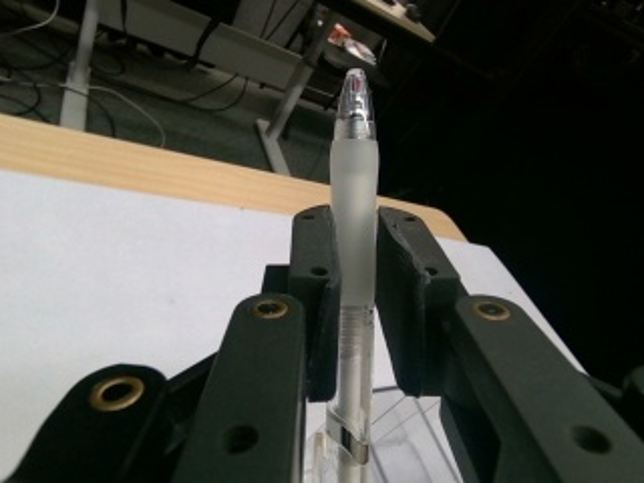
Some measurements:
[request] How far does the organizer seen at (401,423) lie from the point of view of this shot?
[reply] ~32.0 centimeters
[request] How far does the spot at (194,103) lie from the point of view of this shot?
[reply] ~186.5 centimeters
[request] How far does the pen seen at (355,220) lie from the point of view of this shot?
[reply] ~10.4 centimeters
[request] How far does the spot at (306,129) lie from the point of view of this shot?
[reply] ~219.0 centimeters
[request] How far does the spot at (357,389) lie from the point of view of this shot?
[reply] ~10.2 centimeters
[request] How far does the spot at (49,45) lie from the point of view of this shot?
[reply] ~165.7 centimeters
